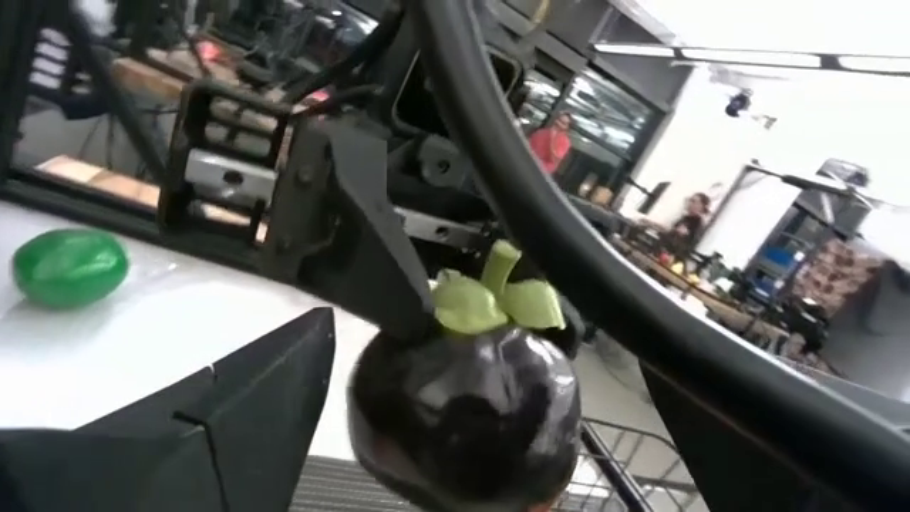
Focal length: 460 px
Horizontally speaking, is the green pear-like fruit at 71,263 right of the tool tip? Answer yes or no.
no
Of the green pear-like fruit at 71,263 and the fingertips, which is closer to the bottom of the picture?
the fingertips
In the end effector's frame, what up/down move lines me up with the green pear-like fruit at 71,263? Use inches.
3.4 in down
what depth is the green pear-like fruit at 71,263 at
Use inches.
14.9 in
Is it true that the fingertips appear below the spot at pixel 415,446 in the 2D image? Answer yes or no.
no
